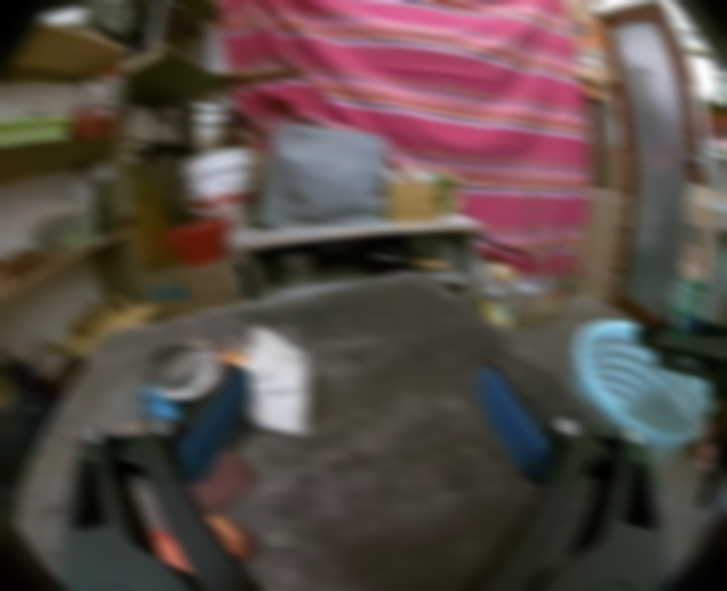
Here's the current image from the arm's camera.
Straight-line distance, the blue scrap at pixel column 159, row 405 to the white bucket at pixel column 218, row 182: 875 mm.
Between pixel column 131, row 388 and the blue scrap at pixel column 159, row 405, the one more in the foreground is the blue scrap at pixel column 159, row 405.
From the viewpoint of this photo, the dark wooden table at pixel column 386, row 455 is 208 mm away.
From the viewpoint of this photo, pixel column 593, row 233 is 1244 mm away.
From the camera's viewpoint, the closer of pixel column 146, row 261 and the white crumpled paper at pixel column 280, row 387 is the white crumpled paper at pixel column 280, row 387.
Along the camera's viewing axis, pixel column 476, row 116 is 1020 mm out.
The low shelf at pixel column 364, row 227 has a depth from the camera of 830 mm.
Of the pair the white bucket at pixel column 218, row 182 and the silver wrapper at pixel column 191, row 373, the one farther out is the white bucket.
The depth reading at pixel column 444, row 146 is 1065 mm.
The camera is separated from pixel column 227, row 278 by 711 mm.
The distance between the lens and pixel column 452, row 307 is 424 mm.
